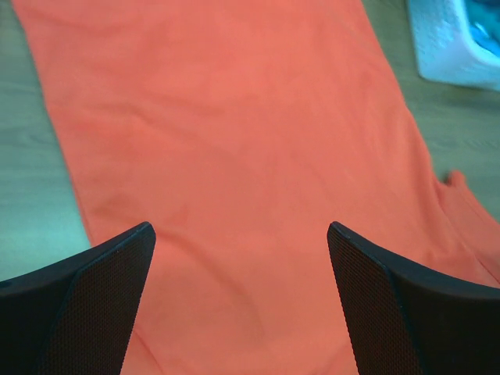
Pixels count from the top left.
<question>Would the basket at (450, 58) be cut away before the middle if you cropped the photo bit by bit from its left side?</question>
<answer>no</answer>
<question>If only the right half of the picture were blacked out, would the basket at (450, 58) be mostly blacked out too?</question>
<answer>yes</answer>
